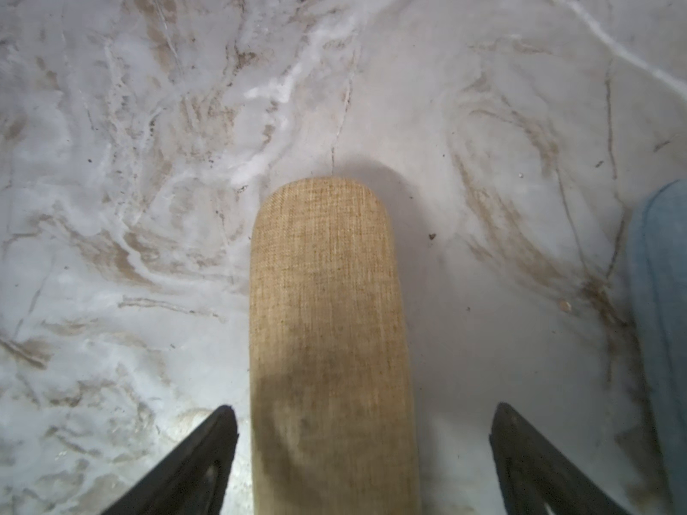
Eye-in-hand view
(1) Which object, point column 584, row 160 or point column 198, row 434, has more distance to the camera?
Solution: point column 584, row 160
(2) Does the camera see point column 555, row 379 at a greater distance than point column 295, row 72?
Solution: No.
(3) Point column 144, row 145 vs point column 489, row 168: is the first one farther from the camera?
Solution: Yes.
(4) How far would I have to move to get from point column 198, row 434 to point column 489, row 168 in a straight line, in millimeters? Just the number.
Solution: 148
